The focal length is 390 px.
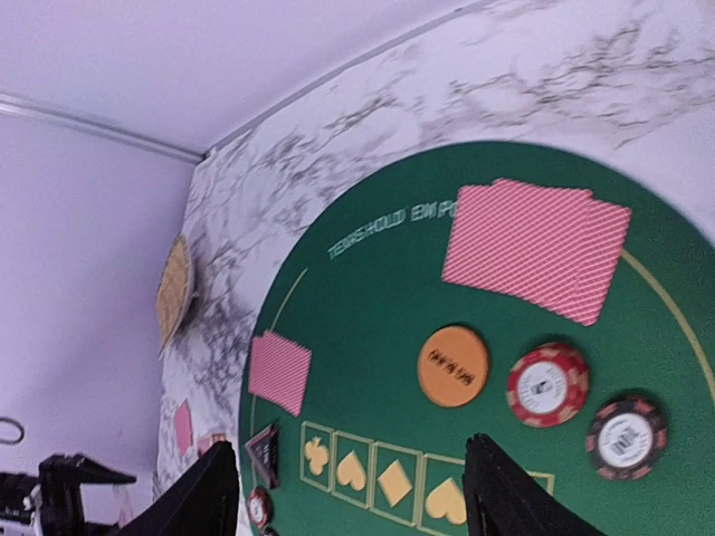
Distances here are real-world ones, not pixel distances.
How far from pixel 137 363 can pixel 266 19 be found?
0.69 meters

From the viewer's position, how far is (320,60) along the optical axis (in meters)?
0.41

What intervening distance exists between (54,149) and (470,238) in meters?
0.78

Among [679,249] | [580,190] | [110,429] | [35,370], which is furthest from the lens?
[110,429]

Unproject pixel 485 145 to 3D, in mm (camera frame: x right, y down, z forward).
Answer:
(91, -79, 236)

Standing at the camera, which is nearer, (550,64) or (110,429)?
(550,64)

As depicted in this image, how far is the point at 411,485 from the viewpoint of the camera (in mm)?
227

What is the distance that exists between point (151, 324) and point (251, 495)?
503mm

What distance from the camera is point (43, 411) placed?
0.57 m

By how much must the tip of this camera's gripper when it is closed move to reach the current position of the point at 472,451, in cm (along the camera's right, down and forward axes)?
(3.2, -0.2, -0.3)

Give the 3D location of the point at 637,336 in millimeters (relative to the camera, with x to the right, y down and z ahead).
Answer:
(139, 34, 147)

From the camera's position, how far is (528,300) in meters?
0.20

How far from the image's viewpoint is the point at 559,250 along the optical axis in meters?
0.19

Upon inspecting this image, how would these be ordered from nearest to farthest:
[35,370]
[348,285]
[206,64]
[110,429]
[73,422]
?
[348,285]
[206,64]
[35,370]
[73,422]
[110,429]

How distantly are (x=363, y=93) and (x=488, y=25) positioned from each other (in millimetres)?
143

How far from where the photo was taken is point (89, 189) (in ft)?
2.11

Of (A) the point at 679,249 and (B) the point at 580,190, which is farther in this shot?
(B) the point at 580,190

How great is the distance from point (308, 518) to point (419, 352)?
7.80 inches

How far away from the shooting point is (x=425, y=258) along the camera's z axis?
25.9cm

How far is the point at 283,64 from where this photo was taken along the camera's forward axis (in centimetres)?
42.9

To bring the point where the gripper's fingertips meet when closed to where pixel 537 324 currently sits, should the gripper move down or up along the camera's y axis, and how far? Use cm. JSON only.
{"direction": "up", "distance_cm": 2.0}

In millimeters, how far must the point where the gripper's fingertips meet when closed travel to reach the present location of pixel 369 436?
189

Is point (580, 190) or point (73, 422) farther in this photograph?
point (73, 422)

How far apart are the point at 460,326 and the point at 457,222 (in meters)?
0.07

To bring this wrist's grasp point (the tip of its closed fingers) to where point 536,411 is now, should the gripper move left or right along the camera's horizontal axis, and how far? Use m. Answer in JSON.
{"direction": "right", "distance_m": 0.095}

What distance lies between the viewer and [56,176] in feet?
1.96

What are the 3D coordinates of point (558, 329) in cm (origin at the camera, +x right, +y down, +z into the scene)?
(11.1, 3.4, 18.0)
